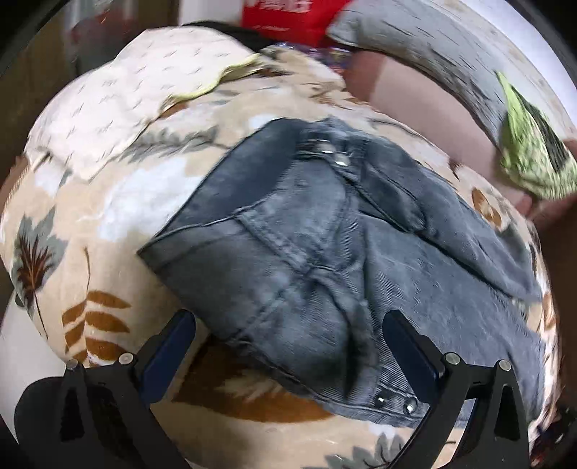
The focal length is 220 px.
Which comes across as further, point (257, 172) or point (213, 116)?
point (213, 116)

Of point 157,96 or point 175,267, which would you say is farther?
point 157,96

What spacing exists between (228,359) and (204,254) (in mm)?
66

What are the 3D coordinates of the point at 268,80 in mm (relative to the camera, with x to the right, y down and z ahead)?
(-40, -359, 373)

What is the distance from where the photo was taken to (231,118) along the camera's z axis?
0.671 feet

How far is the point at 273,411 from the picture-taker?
112 millimetres

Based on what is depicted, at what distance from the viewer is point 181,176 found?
0.569 ft

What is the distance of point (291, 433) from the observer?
0.106 metres

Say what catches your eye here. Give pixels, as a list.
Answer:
- bed (90, 217)

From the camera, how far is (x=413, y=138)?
39.5 centimetres

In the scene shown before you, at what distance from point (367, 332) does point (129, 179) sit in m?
0.226

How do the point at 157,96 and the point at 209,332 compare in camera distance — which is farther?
the point at 157,96

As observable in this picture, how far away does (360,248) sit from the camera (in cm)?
15.8

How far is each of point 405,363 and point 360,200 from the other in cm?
16.4

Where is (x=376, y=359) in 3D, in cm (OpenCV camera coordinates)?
(5.1, 6.4, 11.0)

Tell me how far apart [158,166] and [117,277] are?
0.108m

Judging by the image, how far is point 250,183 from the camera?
6.63 inches

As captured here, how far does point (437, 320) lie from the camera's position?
6.37 inches
